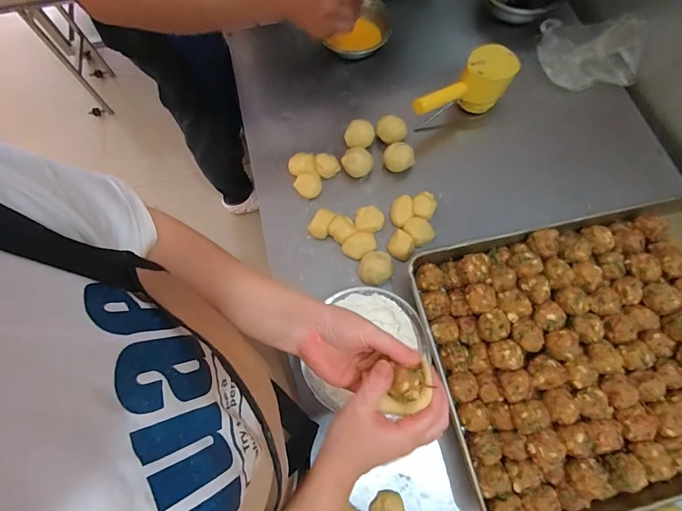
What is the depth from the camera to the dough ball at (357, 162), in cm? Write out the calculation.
Edges: (340, 162), (373, 162)
Real span across the line of sight ~ 6.2 cm
Span in the image = 373 - 340 = 33 px
Focal length ~ 370 px
Depth = focal length * real span / span in the image = 370 * 6.2 / 33 = 69.5 cm
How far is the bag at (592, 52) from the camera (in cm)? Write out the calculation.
Edges: (536, 51), (643, 45)
Real span across the line of sight ~ 21.4 cm
Span in the image = sqrt((643 - 536)**2 + (51 - 45)**2) = 107 px
Depth = focal length * real span / span in the image = 370 * 21.4 / 107 = 74.0 cm
